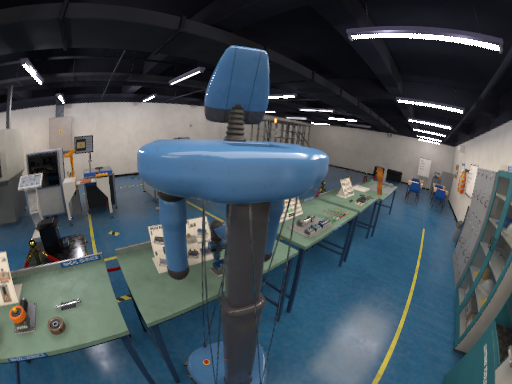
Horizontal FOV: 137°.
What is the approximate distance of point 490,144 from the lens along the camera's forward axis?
2475mm

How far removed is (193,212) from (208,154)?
4105 millimetres

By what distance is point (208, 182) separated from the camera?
47.2 cm

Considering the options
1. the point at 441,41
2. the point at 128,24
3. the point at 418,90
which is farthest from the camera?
the point at 418,90

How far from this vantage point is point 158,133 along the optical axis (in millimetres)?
7388

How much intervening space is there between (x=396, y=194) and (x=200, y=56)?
8.532 meters

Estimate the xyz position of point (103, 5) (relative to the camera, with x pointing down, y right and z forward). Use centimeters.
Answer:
(-161.8, -132.3, 98.9)

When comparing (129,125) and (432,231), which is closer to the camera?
(432,231)

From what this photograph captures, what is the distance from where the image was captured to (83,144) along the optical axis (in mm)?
3242

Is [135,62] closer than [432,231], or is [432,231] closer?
[135,62]

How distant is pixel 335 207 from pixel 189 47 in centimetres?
276.1

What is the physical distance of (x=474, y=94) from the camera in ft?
7.356

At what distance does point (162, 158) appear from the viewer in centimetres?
45.4

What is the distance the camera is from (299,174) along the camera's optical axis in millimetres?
555

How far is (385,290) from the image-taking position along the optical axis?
2.223m

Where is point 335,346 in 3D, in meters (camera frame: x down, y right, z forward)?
(1.413, 0.727, 1.501)

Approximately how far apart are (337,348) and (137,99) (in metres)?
8.507

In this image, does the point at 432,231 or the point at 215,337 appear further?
the point at 432,231

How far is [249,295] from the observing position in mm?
724

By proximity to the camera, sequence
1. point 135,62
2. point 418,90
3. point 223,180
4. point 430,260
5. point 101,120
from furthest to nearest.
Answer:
1. point 101,120
2. point 135,62
3. point 418,90
4. point 430,260
5. point 223,180

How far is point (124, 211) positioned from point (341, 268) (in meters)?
4.275

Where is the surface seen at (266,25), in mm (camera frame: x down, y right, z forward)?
(-2318, 146, 2340)

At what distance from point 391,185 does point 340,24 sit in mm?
4397
